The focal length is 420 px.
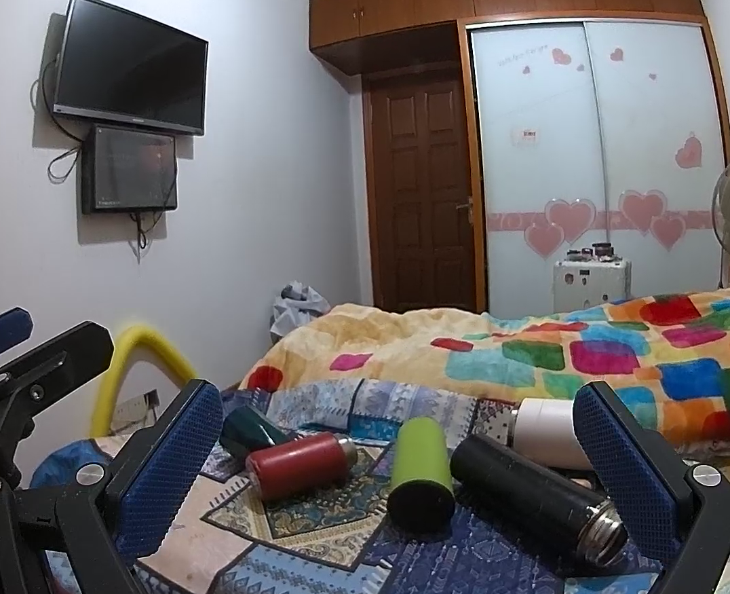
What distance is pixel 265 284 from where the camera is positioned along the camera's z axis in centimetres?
212.3

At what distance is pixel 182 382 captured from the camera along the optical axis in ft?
5.187

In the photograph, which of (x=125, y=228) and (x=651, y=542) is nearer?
(x=651, y=542)

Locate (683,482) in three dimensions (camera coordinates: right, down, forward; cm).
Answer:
(6.3, 3.9, 6.1)

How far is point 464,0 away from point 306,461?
100.19 inches

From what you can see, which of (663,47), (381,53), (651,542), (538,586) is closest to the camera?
(651,542)

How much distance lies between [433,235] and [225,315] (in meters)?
1.679

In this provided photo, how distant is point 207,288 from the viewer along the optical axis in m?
1.731

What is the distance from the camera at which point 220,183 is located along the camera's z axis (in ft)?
5.849

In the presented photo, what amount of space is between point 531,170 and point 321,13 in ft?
5.686

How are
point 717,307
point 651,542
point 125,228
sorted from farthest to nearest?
point 125,228 → point 717,307 → point 651,542

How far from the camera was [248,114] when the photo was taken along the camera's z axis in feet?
6.351

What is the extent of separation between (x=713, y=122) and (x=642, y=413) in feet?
6.732

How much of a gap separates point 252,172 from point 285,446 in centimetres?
179.5

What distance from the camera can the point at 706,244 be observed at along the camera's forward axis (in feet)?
5.618

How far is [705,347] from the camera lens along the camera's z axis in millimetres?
731

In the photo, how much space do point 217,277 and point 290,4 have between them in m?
1.787

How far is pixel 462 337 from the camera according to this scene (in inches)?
43.37

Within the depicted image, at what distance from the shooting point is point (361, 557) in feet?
1.093

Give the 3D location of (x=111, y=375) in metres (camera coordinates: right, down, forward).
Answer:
(-0.865, 0.276, 1.226)

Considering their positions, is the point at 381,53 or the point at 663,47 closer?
the point at 663,47

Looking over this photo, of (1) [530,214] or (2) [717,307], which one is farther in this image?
(1) [530,214]

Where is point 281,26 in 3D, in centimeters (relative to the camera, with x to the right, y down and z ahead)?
(-53.3, -161.2, 211.4)
